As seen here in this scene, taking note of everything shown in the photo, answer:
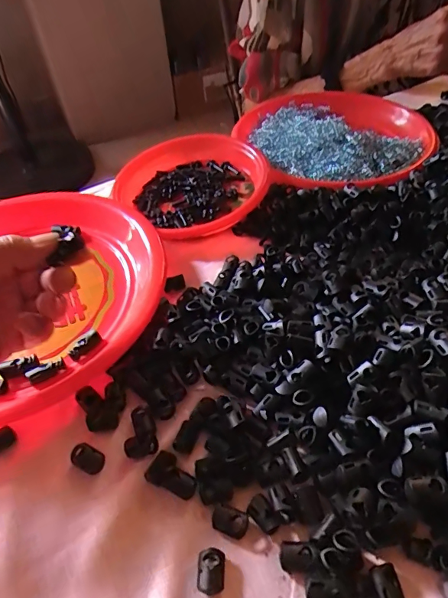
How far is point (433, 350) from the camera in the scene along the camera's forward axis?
0.27 meters

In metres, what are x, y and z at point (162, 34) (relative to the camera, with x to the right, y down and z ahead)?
(-0.189, -0.810, 1.316)

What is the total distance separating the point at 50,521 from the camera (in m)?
0.26

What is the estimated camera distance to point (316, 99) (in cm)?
57.6

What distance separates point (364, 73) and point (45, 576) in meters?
0.67

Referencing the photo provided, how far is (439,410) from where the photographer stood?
0.25 metres

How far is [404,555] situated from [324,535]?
4.4 centimetres

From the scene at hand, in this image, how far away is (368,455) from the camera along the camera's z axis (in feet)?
0.82

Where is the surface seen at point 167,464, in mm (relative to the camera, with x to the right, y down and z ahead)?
(-35, 102, 263)

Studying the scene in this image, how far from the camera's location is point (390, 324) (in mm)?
310

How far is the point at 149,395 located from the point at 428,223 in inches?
10.87

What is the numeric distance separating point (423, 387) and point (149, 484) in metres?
0.18

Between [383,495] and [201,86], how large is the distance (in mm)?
1583

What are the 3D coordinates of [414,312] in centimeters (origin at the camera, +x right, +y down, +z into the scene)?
(14.1, 1.0, 31.7)

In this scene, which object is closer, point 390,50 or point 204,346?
point 204,346

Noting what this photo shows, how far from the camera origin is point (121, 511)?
255 mm

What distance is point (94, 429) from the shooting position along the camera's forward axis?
0.29 meters

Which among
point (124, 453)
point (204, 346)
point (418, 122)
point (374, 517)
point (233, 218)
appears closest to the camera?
point (374, 517)

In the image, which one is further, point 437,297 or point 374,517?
point 437,297

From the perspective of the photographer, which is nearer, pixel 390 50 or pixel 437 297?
pixel 437 297

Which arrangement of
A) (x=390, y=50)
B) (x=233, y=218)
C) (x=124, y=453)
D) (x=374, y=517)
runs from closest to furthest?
(x=374, y=517) < (x=124, y=453) < (x=233, y=218) < (x=390, y=50)

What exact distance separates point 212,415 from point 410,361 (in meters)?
0.13

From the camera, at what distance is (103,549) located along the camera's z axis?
0.24 metres
